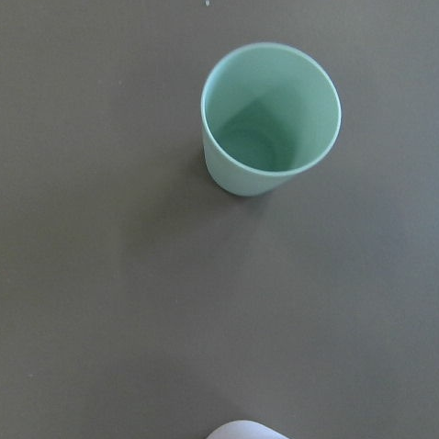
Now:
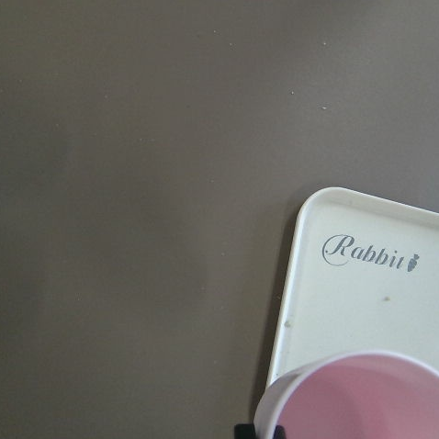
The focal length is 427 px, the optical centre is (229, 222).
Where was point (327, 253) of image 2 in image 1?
out of view
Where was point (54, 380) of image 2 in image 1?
out of view
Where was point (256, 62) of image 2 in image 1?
out of view
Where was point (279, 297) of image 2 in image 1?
out of view
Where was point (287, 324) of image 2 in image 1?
out of view
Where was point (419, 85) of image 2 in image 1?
out of view
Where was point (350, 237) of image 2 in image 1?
out of view
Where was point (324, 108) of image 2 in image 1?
out of view
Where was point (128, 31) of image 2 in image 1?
out of view
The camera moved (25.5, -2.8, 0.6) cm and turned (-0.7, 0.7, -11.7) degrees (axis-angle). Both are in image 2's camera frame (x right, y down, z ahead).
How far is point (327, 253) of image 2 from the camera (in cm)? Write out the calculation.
In image 1: out of view, so can't triangulate
Depth ≈ 35.3 cm
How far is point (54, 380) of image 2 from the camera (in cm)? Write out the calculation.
In image 1: out of view, so can't triangulate
Depth ≈ 30.0 cm
